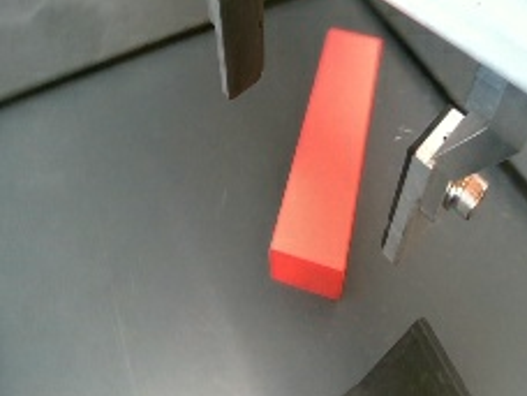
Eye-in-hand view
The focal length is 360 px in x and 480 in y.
Determine the physical width of the block near (308,248).
(a) 40 mm
(b) 20 mm
(c) 10 mm
a
How far away does the block near (308,248) sit from the point where this was shot?
(a) 441 mm
(b) 288 mm
(c) 188 mm
(d) 677 mm
c
